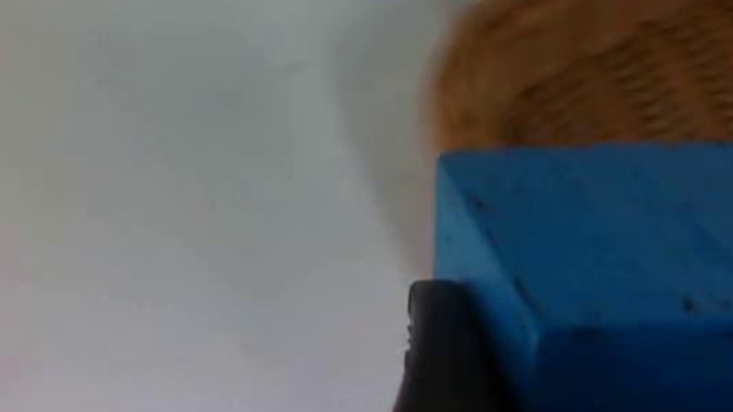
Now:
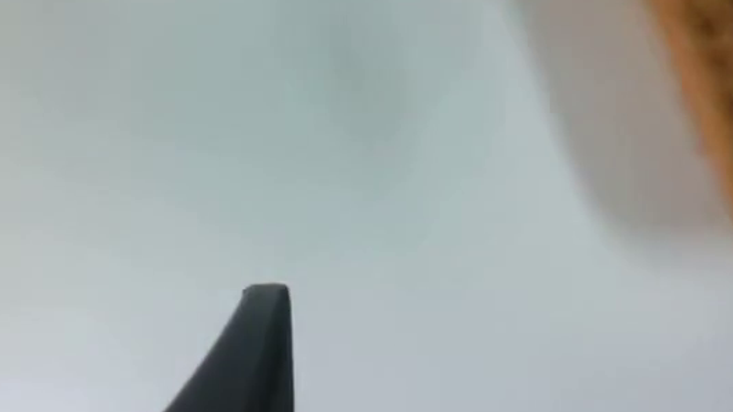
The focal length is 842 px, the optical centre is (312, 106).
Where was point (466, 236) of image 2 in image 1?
out of view
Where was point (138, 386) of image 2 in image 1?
out of view
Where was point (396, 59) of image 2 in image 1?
[327, 318]
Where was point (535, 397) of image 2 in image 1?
out of view
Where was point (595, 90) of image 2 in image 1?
hidden
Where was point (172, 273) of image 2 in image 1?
out of view
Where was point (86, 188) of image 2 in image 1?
out of view
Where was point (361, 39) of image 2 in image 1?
[294, 304]
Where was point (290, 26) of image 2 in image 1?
[229, 304]
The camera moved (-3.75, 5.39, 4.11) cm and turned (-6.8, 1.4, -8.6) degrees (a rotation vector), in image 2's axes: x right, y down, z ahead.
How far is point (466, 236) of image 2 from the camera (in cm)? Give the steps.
Same point in image 1: out of view, so can't triangulate
Depth by eye ≈ 27.8 cm
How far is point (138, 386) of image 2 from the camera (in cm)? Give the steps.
Same point in image 1: out of view, so can't triangulate
Depth by eye ≈ 27.6 cm
